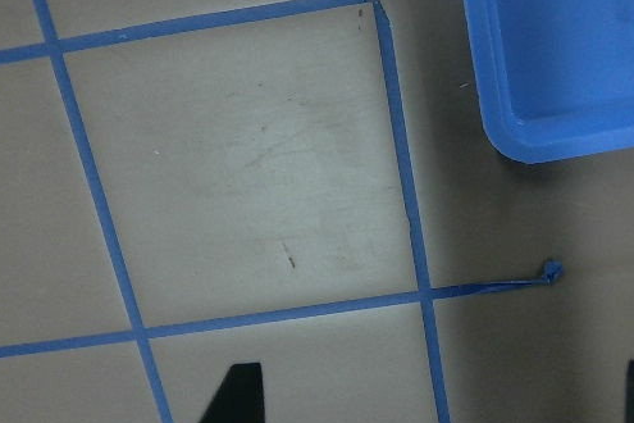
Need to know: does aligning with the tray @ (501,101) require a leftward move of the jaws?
nope
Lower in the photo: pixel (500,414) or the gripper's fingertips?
Pixel (500,414) is lower in the photo.
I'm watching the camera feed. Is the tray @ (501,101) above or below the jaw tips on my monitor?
The tray @ (501,101) appears above the jaw tips in the picture.
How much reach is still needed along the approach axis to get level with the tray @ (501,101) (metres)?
0.267 metres ahead.
